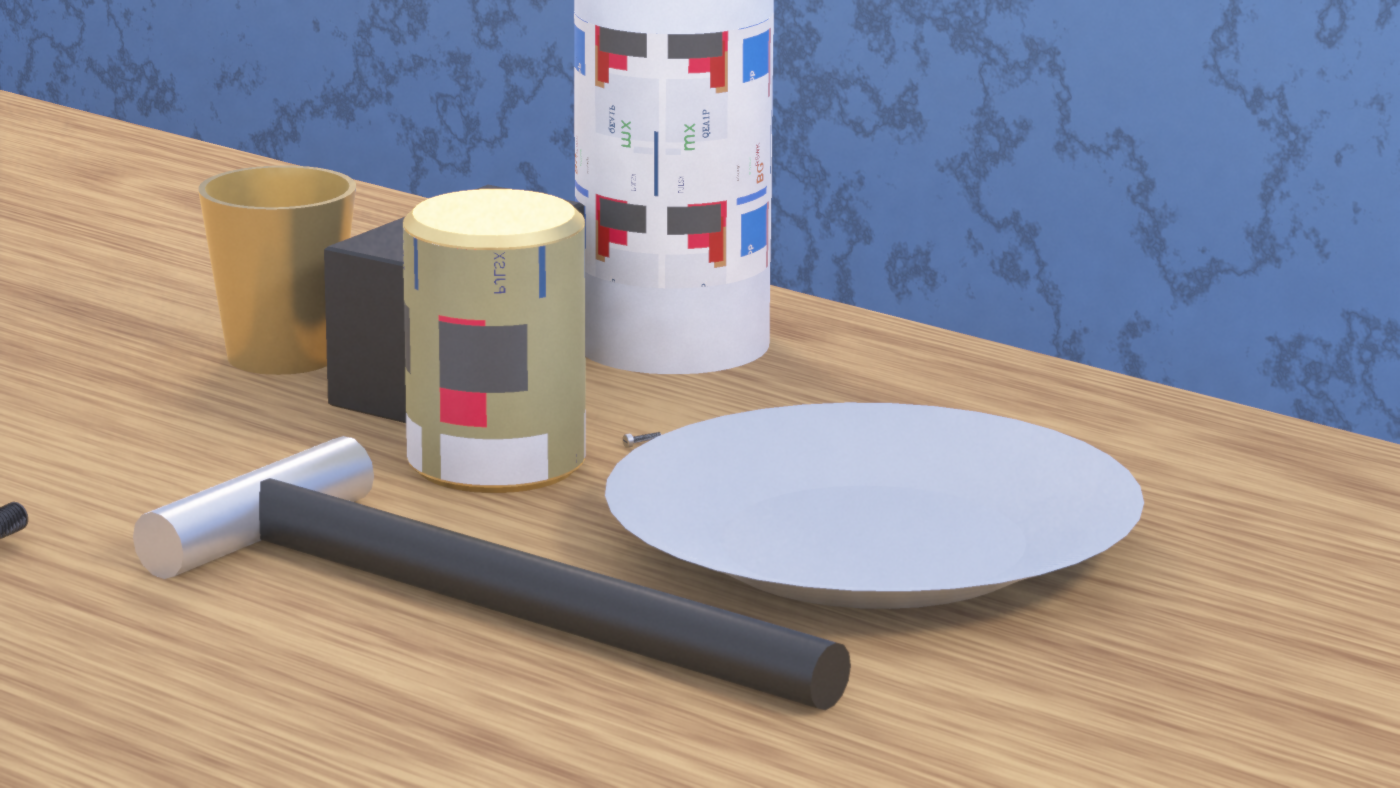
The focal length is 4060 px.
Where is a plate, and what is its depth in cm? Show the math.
Position in the image: (874, 501)
Edge pixels: (609, 506), (1142, 506)
Apparent span = 1142 - 609 = 533 px
Physical span ~ 20.8 cm
Distance = focal length * physical span / apparent span = 4060 * 20.8 / 533 = 158.4 cm
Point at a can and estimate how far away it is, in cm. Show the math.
Position in the image: (495, 340)
Edge pixels: (493, 189), (495, 492)
Apparent span = sqrt((495 - 493)**2 + (492 - 189)**2) = 303 px
Physical span ~ 12.6 cm
Distance = focal length * physical span / apparent span = 4060 * 12.6 / 303 = 168.8 cm
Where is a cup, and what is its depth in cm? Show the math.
Position in the image: (274, 261)
Edge pixels: (277, 166), (277, 374)
Apparent span = 374 - 166 = 208 px
Physical span ~ 9.8 cm
Distance = focal length * physical span / apparent span = 4060 * 9.8 / 208 = 191.3 cm
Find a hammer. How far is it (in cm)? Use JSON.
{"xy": [479, 573], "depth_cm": 152.4}
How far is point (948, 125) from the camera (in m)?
2.046
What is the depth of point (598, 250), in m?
1.798
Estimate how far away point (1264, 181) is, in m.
1.932
